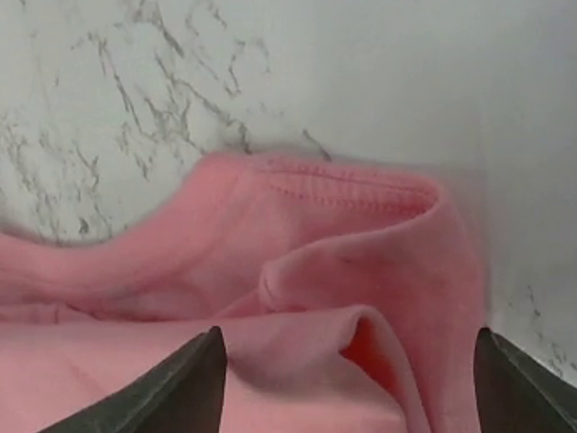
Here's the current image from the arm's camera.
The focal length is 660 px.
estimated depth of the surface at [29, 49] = 25 centimeters
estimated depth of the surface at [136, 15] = 21 centimeters
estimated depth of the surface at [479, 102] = 15 centimeters
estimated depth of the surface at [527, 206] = 14 centimeters
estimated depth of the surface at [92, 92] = 23 centimeters
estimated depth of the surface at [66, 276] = 25 centimeters
